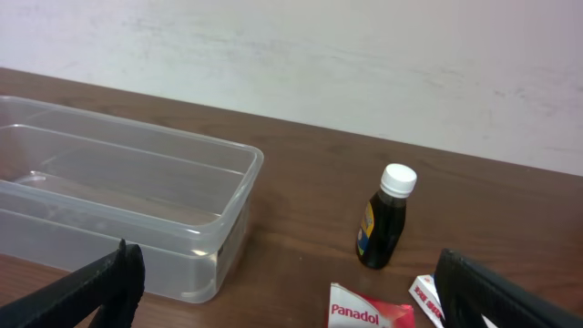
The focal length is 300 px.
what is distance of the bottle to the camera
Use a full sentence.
From the look of it, the bottle is 28.7 cm from the camera.
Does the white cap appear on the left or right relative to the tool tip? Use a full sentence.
To line up with the white cap, the gripper must shift right.
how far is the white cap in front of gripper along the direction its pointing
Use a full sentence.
The fingertips would draw level with the white cap after a forward move of 16.9 cm.
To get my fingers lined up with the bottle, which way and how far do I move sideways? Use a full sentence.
The horizontal offset in the image from the tool tip to the bottle is 9.1 cm right.
